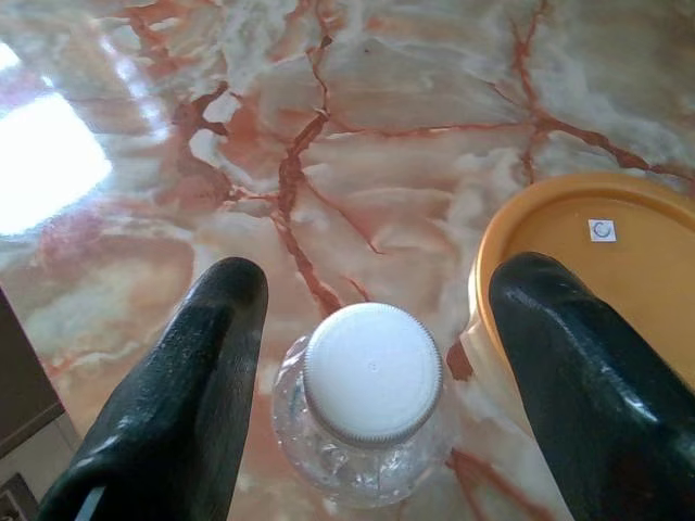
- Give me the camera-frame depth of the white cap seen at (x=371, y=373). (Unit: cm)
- about 8.8 cm
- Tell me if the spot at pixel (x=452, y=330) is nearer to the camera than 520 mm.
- yes
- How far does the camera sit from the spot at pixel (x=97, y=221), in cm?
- about 26.9 cm
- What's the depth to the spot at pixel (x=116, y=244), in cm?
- about 26.1 cm
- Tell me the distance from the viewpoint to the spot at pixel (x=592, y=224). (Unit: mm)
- about 206 mm
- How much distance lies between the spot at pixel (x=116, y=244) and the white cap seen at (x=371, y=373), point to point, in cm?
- about 22.6 cm
